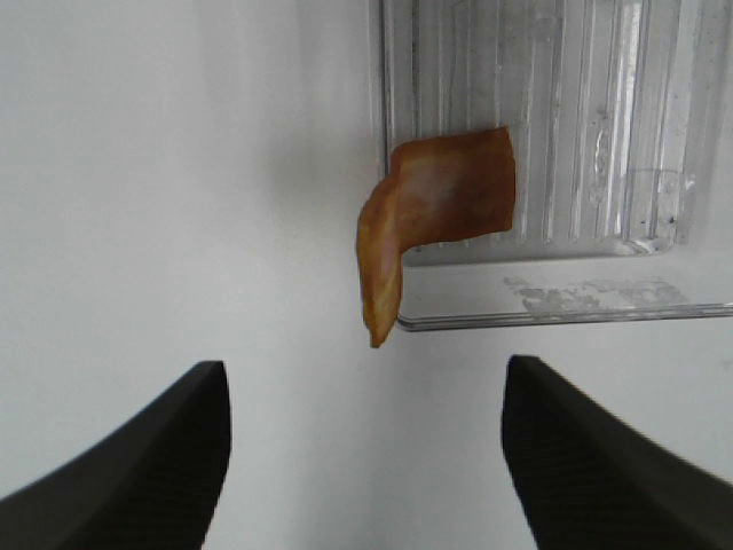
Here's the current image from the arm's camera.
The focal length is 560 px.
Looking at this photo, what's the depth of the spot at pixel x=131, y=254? 0.236 metres.
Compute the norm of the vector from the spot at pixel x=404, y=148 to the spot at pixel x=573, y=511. 0.154 metres.
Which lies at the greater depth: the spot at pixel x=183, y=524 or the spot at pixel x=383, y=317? The spot at pixel x=383, y=317.
